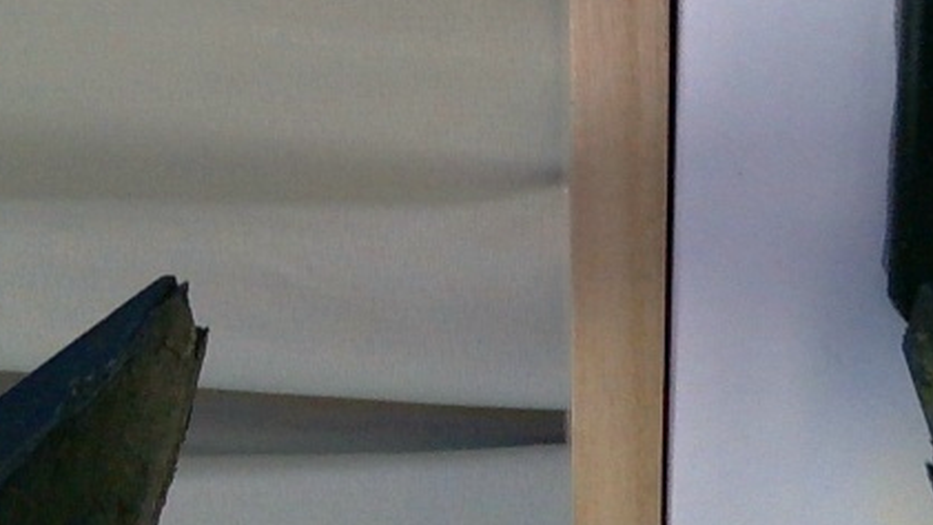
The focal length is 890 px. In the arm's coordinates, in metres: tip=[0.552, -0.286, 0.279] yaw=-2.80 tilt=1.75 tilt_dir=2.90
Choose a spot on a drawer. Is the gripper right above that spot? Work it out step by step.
Drawer: pixel (785, 167)
Going straight down, the gripper lands at: (648, 298)
Gap right in the image ≈ 0.001 m
Gap up in the image ≈ -0.015 m (as if seen from straight overhead; perspective puts the point's pixel above the landing spot)
Image right, in the arm's axes = (cos(yaw), sin(yaw)) = (cos(-2.80), sin(-2.80)) = (-0.942, -0.335)
Image up, in the arm's axes = (-sin(yaw), cos(yaw)) = (0.335, -0.942)
Move = gap right × image right + gap up × image up = 0.001 × (-0.942, -0.335) + (-0.015) × (0.335, -0.942) = (-0.006, 0.014) m
Goal = tip + move = (0.552, -0.286) + (-0.006, 0.014) = (0.546, -0.272) m
Length of the move = √((-0.006)² + 0.014²) = 0.015 m
Lined up (within 0.02 m)? 0.015 < 0.02, so yes
